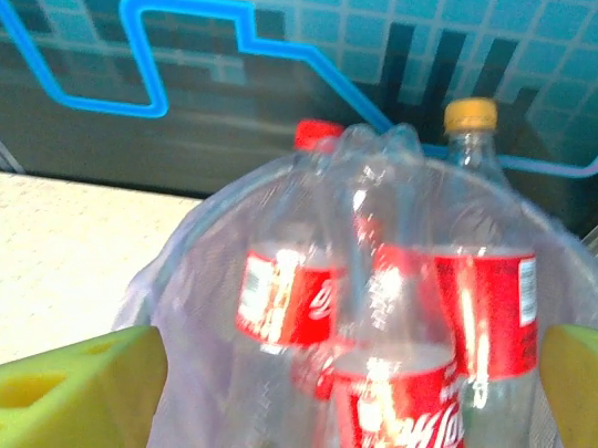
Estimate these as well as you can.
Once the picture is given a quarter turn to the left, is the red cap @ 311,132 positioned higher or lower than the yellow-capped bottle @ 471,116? lower
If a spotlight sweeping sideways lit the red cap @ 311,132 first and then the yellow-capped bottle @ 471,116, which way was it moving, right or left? right
